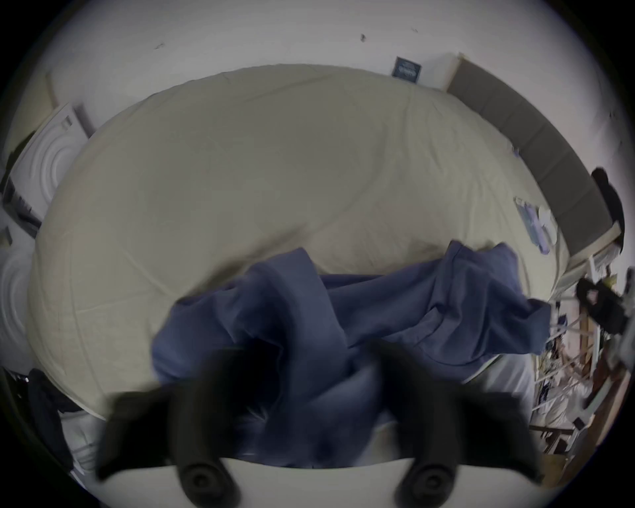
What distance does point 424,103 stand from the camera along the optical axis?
311 millimetres

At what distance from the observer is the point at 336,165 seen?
198 millimetres

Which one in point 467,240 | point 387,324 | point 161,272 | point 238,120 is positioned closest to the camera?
point 387,324

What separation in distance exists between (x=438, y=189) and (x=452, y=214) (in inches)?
1.57

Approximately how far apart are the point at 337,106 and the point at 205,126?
0.723 ft

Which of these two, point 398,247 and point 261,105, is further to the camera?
point 261,105

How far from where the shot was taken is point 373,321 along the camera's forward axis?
0.123 meters

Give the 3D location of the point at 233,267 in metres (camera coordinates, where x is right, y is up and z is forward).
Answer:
(-0.073, -0.011, 0.152)

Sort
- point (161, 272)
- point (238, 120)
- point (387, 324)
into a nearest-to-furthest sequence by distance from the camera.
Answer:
point (387, 324), point (161, 272), point (238, 120)

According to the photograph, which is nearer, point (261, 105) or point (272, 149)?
point (272, 149)

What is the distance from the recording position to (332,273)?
0.517 feet

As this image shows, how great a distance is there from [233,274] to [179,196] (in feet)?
0.409

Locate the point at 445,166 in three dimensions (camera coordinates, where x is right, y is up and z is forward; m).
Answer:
(0.199, 0.137, 0.227)

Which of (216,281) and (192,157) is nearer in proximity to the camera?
(216,281)

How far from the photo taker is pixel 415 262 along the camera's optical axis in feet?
0.528

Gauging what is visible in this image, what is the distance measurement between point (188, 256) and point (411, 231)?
22.4 cm

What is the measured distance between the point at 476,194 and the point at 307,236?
27.4cm

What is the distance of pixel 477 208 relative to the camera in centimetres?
20.7

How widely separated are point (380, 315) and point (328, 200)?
0.384 feet

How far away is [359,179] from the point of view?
0.637 ft

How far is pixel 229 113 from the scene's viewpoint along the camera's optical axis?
0.234 metres

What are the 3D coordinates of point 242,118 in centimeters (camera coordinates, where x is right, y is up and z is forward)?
(-11.7, 21.2, 22.7)

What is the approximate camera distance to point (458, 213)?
0.198 m
